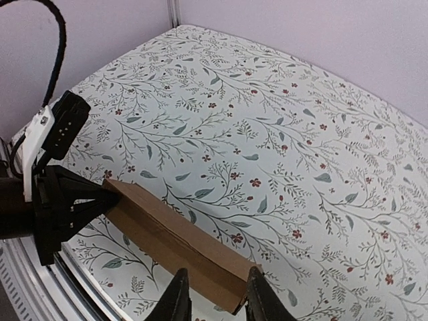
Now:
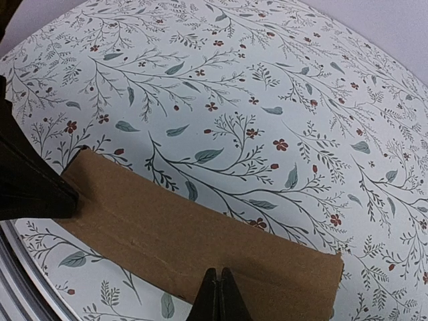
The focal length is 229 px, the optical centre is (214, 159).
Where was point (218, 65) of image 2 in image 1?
[211, 125]
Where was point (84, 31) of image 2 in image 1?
[108, 96]
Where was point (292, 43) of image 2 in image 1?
[271, 97]
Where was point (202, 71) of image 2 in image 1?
[199, 131]
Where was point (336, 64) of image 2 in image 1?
[308, 110]
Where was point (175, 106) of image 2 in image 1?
[181, 159]
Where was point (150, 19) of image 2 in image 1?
[159, 85]
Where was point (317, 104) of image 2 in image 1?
[287, 148]
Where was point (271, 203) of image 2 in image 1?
[246, 223]
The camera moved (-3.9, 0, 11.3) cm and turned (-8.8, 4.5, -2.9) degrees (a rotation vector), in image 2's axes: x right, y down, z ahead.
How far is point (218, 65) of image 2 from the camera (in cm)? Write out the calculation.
In image 1: (211, 125)
Lens distortion: too large to triangulate
Estimated depth ≈ 30.5 cm
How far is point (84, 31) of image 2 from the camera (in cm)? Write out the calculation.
In image 1: (108, 96)
Lens distortion: too large to triangulate
Estimated depth ≈ 34.2 cm
